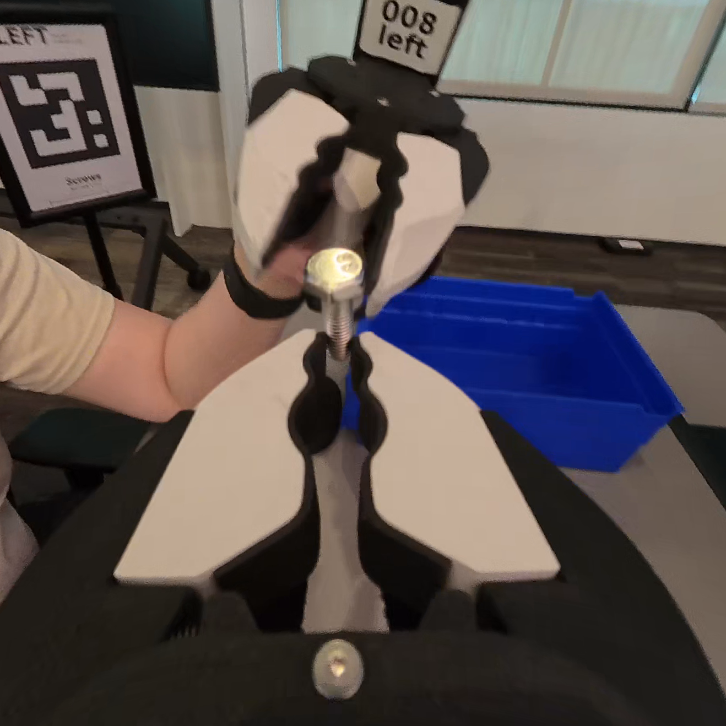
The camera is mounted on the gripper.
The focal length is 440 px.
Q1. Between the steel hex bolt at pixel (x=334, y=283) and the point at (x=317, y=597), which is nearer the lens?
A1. The steel hex bolt at pixel (x=334, y=283).

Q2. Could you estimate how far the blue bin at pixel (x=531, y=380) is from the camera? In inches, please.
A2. 22.5 inches.

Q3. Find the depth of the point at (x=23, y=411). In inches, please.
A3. 55.3 inches.

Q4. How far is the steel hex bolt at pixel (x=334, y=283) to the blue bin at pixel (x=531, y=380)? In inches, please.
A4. 20.0 inches.

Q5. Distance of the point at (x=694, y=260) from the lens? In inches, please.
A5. 111.1 inches.

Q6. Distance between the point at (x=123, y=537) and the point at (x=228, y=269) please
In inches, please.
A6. 9.9 inches.

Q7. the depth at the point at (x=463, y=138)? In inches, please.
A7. 7.6 inches.

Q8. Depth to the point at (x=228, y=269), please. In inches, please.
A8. 11.6 inches.

